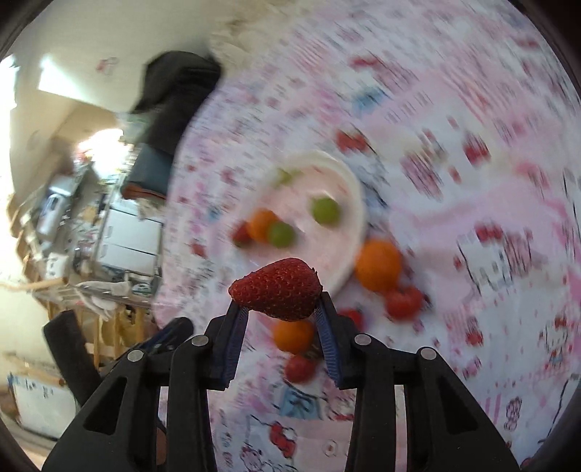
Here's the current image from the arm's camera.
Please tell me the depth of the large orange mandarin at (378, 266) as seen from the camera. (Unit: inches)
The large orange mandarin at (378, 266) sits about 6.3in away.
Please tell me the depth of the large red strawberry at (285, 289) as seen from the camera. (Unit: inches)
The large red strawberry at (285, 289) sits about 4.0in away.
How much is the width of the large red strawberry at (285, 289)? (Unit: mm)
Looks like 36mm.
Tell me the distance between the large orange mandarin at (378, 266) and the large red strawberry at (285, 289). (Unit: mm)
Somewhere around 93mm.
